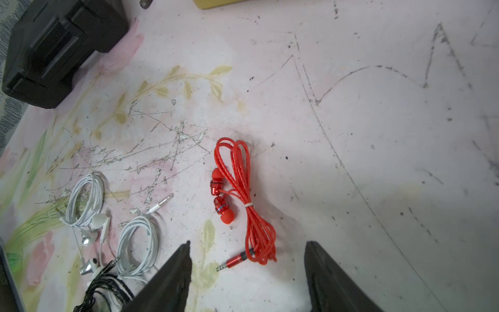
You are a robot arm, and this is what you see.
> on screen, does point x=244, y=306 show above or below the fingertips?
below
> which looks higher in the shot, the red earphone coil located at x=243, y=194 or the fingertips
the red earphone coil located at x=243, y=194
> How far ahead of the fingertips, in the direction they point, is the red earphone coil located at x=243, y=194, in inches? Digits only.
2
